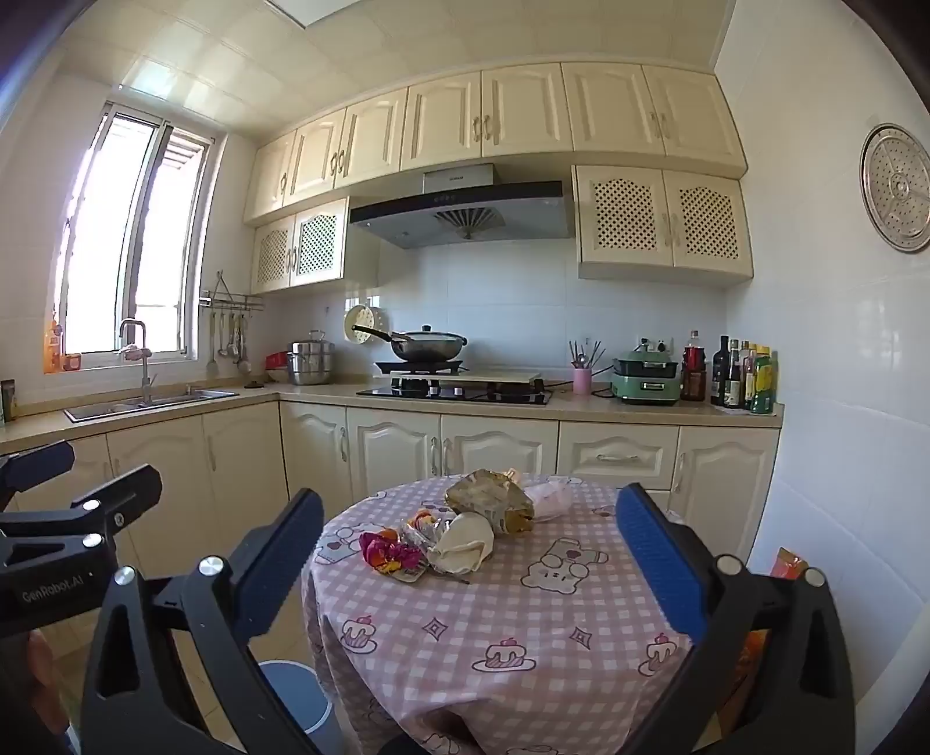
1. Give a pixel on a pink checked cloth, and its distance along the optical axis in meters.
(x=523, y=628), 0.30 m
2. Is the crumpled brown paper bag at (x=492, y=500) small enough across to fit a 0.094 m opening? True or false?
True
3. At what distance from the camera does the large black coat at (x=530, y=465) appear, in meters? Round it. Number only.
No large black coat visible
